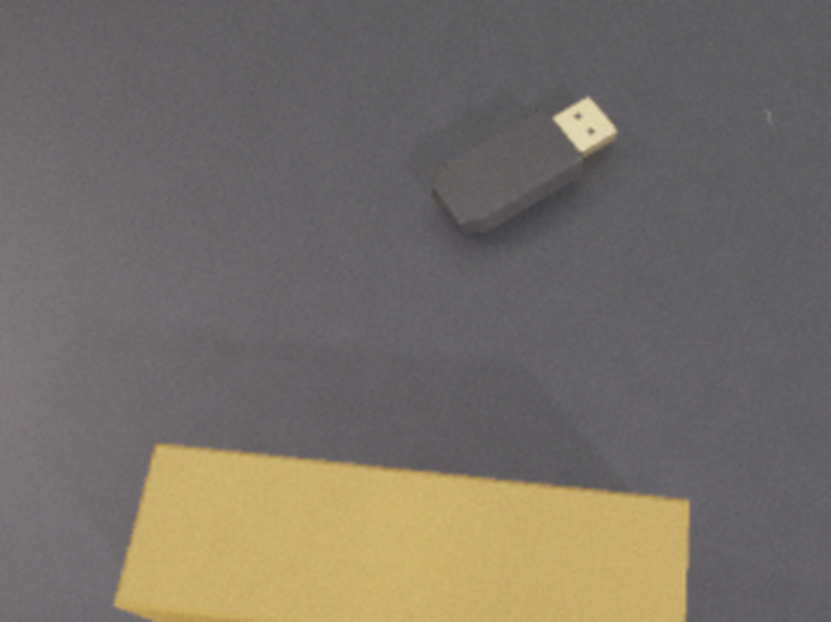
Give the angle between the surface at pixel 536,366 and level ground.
0°
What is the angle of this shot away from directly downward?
23°
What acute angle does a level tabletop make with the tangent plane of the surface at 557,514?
0°
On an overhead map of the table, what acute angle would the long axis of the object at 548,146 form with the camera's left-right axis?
32°
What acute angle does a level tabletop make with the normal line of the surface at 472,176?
89°
